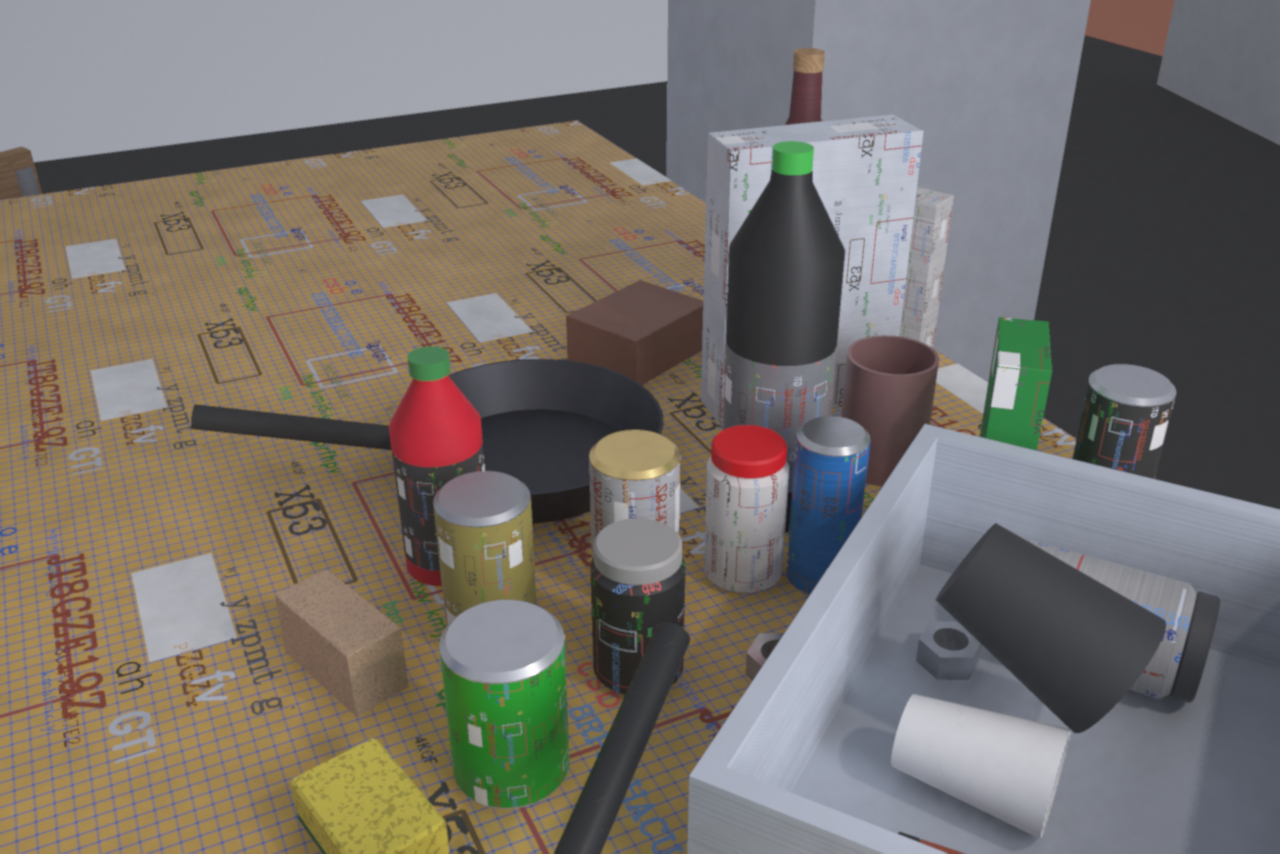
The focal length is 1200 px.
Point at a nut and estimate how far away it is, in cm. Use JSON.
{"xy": [948, 651], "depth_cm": 83.1}
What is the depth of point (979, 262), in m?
2.37
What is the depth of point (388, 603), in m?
0.92
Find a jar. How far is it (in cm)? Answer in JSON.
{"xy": [746, 509], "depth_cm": 87.8}
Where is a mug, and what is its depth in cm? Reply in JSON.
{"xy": [889, 396], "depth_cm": 100.9}
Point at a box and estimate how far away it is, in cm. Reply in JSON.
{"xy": [637, 331], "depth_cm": 120.1}
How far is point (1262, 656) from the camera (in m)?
0.85
